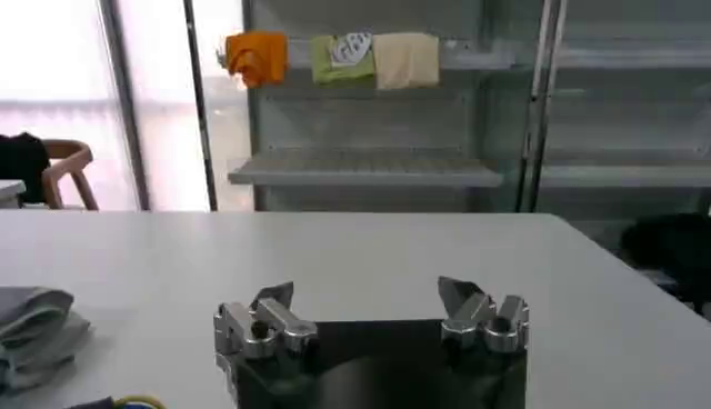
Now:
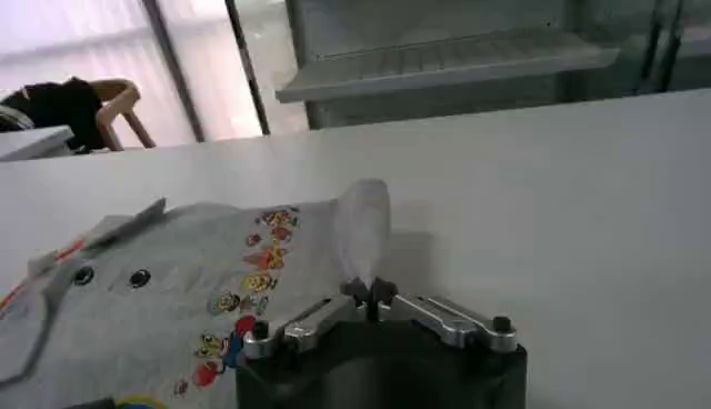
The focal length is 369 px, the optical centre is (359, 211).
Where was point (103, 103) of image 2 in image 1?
[53, 161]
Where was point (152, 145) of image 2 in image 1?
[95, 207]
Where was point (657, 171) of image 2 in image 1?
[479, 263]
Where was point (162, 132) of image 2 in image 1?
[107, 195]
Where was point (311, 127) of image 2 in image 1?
[256, 207]
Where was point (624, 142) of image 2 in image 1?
[469, 243]
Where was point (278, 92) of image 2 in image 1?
[230, 174]
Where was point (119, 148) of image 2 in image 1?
[60, 205]
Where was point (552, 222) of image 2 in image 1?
[404, 289]
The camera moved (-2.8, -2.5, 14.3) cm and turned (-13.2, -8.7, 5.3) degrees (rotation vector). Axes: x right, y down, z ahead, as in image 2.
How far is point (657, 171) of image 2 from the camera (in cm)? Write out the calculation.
Match in image 1: (479, 263)
Lens distortion: small
With the camera's turn undone = (479, 263) rotated by (13.2, 8.7, -5.3) degrees = (545, 163)
Shift in x = 545 − 657 = -112 px
Pixels from centre = 545 − 359 = 186 px
Depth = (focal length × move right − pixels from centre × move ahead) ÷ shift = (369 × (-2.8) − 186 × 14.3) ÷ (-112) = (-1033.2 − 2659.8) ÷ (-112) = -3693 ÷ (-112) = 33.0 cm
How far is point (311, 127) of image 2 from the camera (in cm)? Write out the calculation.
Match in image 1: (256, 207)
Lens distortion: small
With the camera's turn undone = (256, 207) rotated by (13.2, 8.7, -5.3) degrees = (309, 129)
Shift in x = 309 − 311 = -2 px, too small to triangulate
Depth ≈ 148.1 cm
